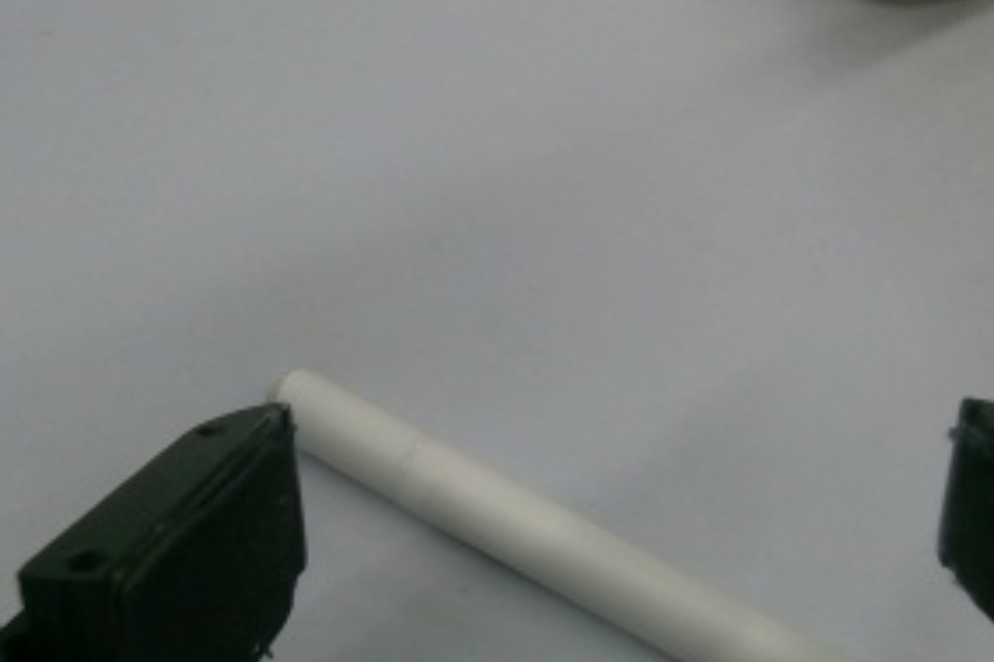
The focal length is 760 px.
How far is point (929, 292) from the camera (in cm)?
16.8
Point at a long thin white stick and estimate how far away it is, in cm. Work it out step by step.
Location: (624, 586)
Endpoints: (668, 652), (702, 587)
Apparent size = sqrt((702 - 668)^2 + (652 - 587)^2) = 73 px
True size: about 1.2 cm
Distance from the camera = focal length * true size / apparent size = 760 * 1.2 / 73 = 12.5 cm
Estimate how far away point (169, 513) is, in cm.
6.6
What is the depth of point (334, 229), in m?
0.165
